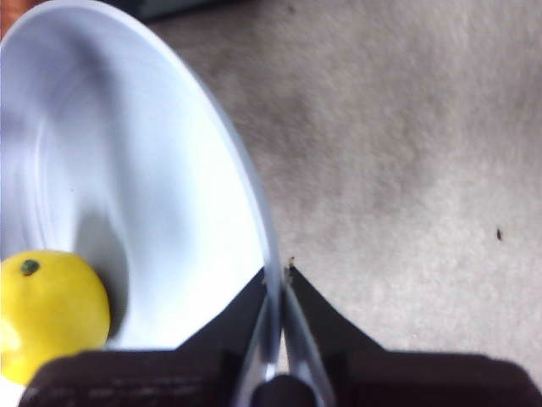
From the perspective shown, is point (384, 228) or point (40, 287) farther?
point (384, 228)

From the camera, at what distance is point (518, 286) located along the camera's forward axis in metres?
0.181

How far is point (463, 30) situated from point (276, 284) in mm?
155

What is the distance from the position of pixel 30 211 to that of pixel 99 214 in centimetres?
4.7

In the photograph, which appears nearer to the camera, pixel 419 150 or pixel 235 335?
pixel 235 335

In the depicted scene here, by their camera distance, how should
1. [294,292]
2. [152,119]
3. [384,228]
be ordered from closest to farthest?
[294,292], [152,119], [384,228]

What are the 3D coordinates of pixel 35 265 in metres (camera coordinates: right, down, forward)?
(-0.114, 0.030, 0.182)

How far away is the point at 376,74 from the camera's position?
0.203 m

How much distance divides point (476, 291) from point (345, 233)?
7.2 centimetres

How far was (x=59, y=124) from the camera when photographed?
19.4 centimetres

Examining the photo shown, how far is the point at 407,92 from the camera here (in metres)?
0.196

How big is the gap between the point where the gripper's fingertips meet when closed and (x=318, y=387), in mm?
46

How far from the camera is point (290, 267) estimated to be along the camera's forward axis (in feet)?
0.420

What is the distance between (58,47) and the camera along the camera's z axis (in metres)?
0.165

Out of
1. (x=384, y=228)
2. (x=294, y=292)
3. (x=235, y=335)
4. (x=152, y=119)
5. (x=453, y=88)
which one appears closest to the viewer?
(x=235, y=335)

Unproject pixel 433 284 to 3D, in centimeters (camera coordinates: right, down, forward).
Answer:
(8.1, 4.3, 20.0)

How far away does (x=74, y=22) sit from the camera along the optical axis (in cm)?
14.9

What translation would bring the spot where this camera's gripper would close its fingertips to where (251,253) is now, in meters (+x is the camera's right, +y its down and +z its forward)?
(-0.011, -0.011, 0.020)

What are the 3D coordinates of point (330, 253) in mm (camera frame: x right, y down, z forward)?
(31, 30, 226)

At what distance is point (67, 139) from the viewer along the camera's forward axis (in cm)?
19.6

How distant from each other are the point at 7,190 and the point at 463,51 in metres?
0.246

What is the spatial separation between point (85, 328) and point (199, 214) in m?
0.085

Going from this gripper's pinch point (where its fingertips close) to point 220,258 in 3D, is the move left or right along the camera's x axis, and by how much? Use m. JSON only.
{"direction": "left", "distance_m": 0.024}

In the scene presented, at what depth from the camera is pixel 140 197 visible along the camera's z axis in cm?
18.0

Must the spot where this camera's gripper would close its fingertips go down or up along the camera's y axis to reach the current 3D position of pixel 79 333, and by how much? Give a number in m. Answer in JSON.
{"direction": "down", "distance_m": 0.032}

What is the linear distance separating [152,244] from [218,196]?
0.053 meters

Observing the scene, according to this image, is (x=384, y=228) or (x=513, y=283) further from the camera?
(x=384, y=228)
